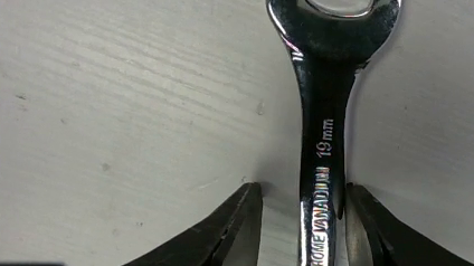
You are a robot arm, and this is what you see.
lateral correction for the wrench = Right by 0.3 inches.
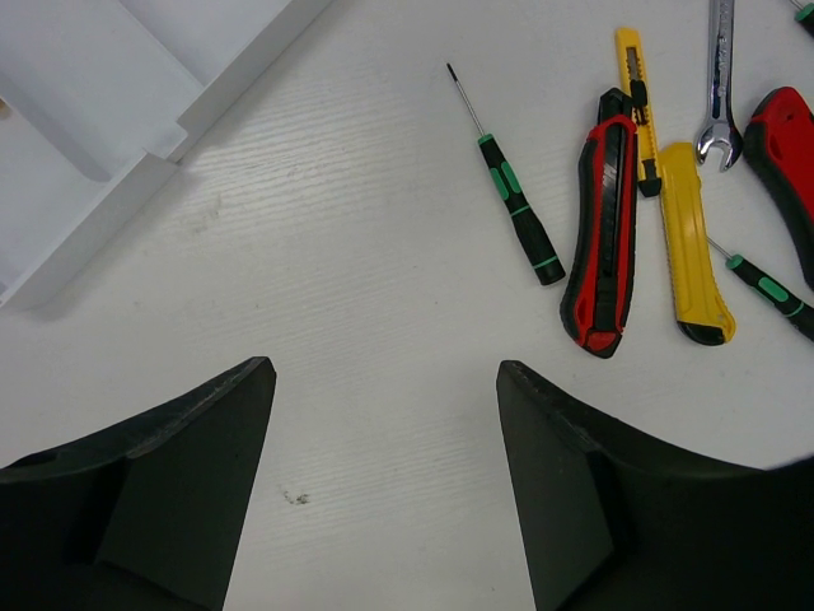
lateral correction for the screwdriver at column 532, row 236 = Right by 3.3 inches.
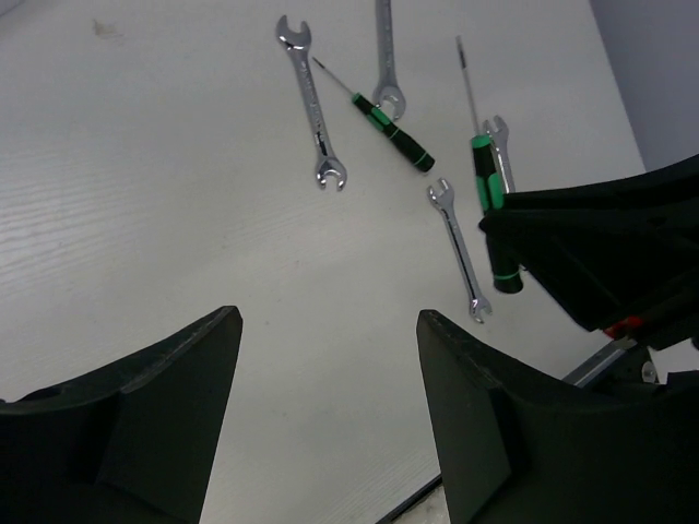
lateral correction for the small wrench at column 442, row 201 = Right by 4.0 inches.
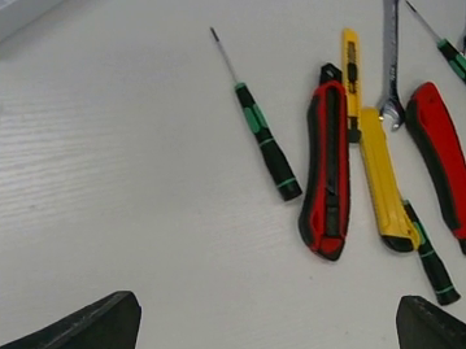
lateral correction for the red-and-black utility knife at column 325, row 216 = Right by 1.3 inches.
